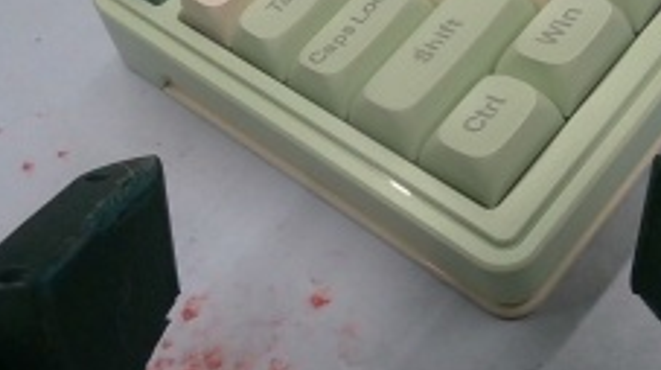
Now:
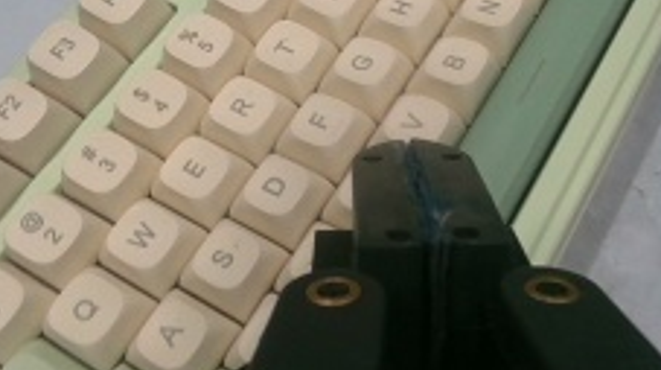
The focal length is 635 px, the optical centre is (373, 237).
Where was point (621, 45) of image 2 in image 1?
out of view
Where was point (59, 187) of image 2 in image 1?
out of view
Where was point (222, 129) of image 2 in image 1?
out of view
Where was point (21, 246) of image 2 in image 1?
out of view
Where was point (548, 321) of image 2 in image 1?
on the gripper
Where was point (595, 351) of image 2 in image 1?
on the gripper
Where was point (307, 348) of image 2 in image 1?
on the gripper
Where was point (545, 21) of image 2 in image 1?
out of view
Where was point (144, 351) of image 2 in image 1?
out of view
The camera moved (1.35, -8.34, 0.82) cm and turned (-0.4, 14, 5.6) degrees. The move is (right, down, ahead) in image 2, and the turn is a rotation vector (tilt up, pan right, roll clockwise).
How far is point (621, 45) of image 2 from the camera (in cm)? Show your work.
Same point in image 1: out of view, so can't triangulate
Depth ~ 15.4 cm
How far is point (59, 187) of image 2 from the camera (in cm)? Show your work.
Same point in image 1: out of view, so can't triangulate
Depth ~ 14.6 cm
